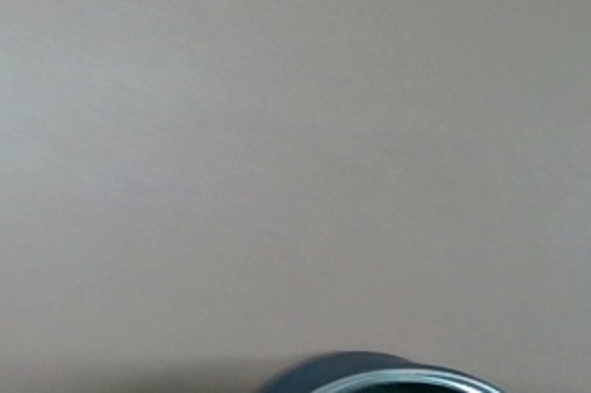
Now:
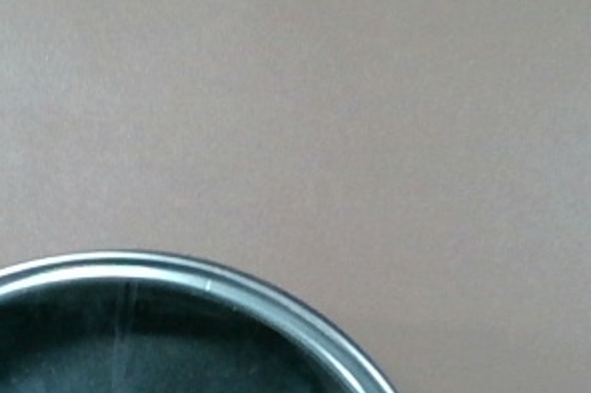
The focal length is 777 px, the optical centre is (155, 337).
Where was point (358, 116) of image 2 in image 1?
[517, 252]
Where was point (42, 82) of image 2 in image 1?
[321, 222]
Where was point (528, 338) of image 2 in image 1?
out of view
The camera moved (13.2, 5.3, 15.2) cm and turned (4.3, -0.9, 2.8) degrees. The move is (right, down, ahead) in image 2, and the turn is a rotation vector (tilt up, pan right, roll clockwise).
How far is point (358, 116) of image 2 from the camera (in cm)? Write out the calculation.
Match in image 1: (517, 252)
Lens distortion: small
Without the rotation = (517, 252) rotated by (-4.3, 0.9, -2.8) degrees = (526, 292)
Disparity in y = 292 − 116 = 176 px
Pixels from centre = 292 − 337 = -45 px
Depth = (focal length × move down − pixels from centre × move ahead) / disparity = (777 × 5.3 − (-45) × 15.2) / 176 = (4118.1 − (-684)) / 176 = 4802.1 / 176 = 27.3 cm
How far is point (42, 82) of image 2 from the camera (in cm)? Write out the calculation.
Match in image 1: (321, 222)
Lens distortion: small
Without the rotation = (321, 222) rotated by (-4.3, 0.9, -2.8) degrees = (328, 273)
Disparity in x = 328 − 42 = 286 px
Pixels from centre = 328 − 155 = 173 px
Depth = (focal length × move right − pixels from centre × move ahead) / disparity = (777 × 13.2 − 173 × 15.2) / 286 = (10256.4 − 2629.6) / 286 = 7626.8 / 286 = 26.7 cm
